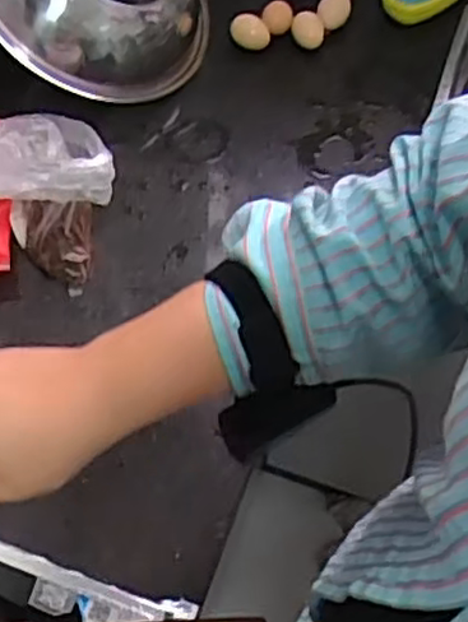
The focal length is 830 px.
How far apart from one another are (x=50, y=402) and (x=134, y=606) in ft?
0.991

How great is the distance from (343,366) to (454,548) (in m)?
0.157

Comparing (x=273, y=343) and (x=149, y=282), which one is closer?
(x=273, y=343)

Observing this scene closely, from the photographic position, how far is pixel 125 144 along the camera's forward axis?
101.4 cm

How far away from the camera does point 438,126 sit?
44.5cm

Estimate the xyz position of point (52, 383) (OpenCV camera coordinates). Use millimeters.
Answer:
(-101, 40, 456)

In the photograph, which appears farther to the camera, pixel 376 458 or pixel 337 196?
pixel 376 458

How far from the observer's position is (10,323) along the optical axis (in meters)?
0.863

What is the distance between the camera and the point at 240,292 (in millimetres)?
451

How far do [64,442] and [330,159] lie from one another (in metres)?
0.626

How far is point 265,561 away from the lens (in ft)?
4.871

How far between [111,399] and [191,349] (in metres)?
0.052

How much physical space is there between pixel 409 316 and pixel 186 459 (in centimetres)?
33.7

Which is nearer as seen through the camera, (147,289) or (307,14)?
(147,289)

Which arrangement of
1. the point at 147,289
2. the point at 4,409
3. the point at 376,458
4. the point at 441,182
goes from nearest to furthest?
the point at 441,182 → the point at 4,409 → the point at 147,289 → the point at 376,458

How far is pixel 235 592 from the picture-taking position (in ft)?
4.807

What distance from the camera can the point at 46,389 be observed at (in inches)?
17.88

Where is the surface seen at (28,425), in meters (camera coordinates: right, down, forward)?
(-0.113, 0.063, 0.450)

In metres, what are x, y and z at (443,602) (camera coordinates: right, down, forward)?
(0.083, 0.116, 0.336)

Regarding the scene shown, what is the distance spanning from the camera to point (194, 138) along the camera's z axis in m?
1.011

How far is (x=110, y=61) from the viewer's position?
977 mm

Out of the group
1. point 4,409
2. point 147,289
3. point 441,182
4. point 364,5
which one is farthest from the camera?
point 364,5

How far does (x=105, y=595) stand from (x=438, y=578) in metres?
0.408
